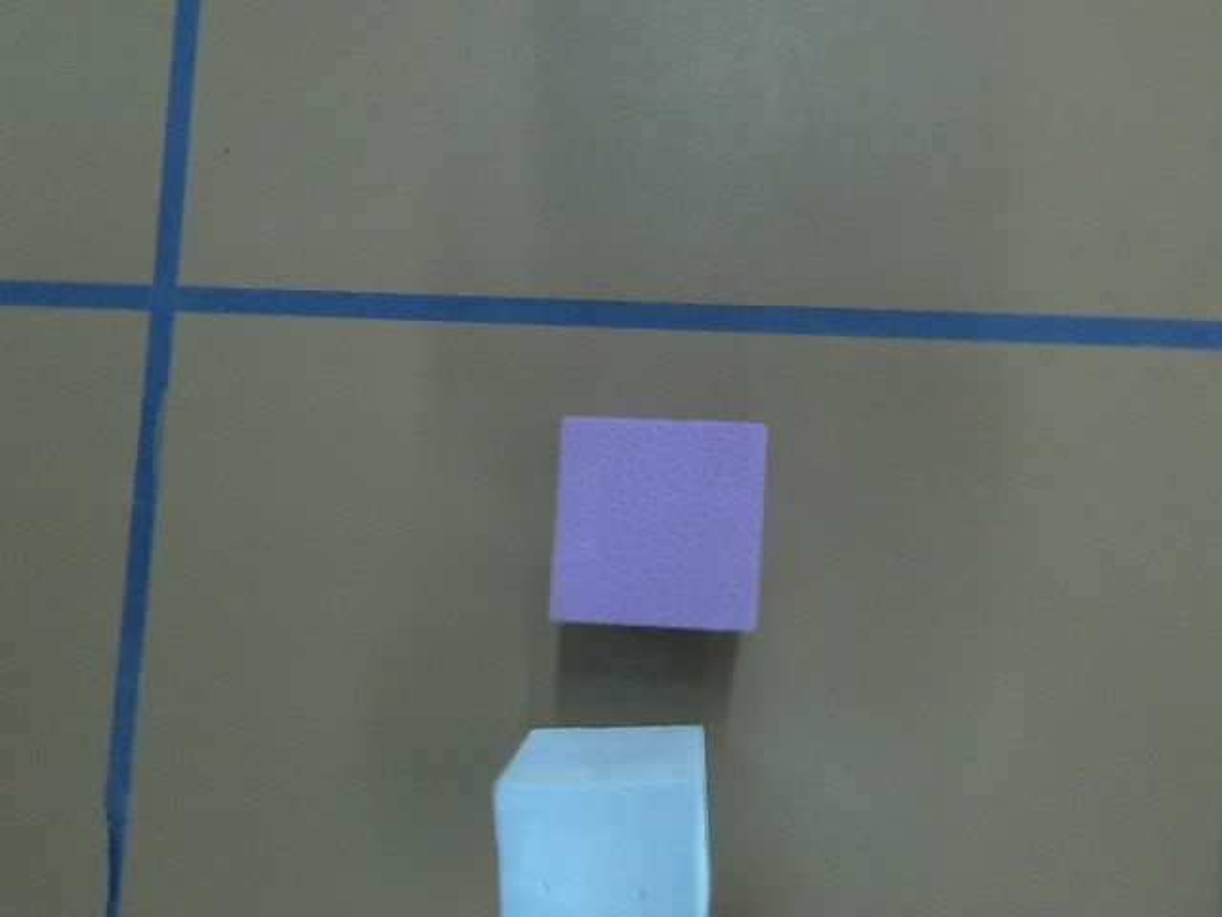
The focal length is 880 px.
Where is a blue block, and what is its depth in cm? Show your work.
Position in the image: (604, 818)
Edges: (495, 821), (707, 821)
Apparent span = 707 - 495 = 212 px
Real span ≈ 6.2 cm
Depth = focal length * real span / apparent span = 880 * 6.2 / 212 = 25.7 cm
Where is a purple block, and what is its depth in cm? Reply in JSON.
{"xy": [661, 520], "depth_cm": 25.7}
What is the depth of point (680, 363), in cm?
31.9
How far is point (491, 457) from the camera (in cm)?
32.4
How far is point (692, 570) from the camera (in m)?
0.256
